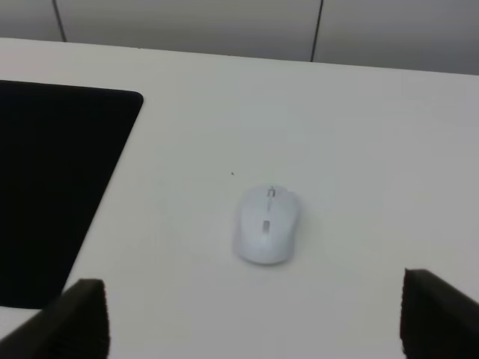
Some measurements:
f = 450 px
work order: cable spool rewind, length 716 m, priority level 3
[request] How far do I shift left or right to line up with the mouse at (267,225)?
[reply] Right: 29 millimeters.
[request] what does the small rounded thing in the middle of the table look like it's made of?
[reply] it looks like it's made of smooth plastic.
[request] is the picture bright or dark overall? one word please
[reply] bright
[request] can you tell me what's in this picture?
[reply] a white computer mouse sits on a white table with part of a black mat at the left, and dark gripper fingers poke in at the bottom corners.
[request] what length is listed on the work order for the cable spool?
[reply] 716 m
